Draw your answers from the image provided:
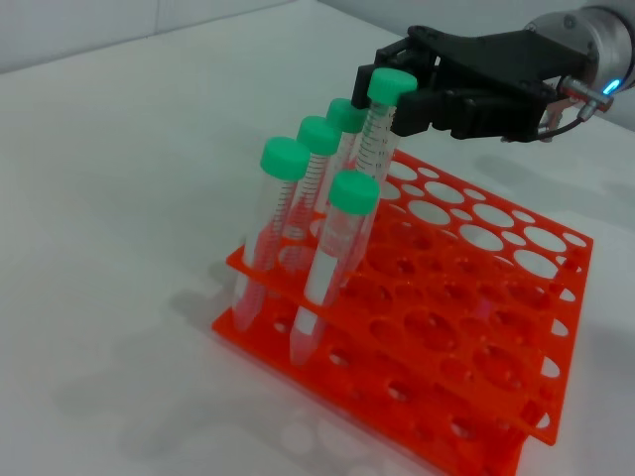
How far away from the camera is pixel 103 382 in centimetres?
28.1

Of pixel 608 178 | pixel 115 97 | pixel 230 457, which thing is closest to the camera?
pixel 230 457

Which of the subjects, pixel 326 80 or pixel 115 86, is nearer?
pixel 115 86

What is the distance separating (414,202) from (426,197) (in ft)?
0.054

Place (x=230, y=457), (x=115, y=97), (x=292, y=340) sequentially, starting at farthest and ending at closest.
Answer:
1. (x=115, y=97)
2. (x=292, y=340)
3. (x=230, y=457)

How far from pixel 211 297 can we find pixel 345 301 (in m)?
0.091

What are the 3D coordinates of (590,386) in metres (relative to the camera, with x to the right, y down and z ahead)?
(0.171, 0.089, 0.374)

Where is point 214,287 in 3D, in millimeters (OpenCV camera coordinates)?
(-56, 27, 351)

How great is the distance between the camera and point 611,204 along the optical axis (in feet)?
1.983

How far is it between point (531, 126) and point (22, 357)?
0.268 meters

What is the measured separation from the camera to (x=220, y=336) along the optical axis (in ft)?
1.056

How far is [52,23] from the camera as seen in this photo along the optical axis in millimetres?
507

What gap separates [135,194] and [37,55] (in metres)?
0.198

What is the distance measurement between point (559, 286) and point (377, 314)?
14.4 centimetres

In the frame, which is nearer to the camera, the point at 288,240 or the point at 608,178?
the point at 288,240

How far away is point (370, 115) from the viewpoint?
306mm

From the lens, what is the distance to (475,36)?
87.4 cm

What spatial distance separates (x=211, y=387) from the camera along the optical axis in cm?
29.5

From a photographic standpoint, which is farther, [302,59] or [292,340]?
[302,59]

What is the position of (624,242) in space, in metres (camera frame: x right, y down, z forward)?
(0.279, 0.001, 0.544)

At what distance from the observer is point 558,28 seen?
369mm

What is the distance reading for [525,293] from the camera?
1.218 ft

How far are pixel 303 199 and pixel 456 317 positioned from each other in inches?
4.04
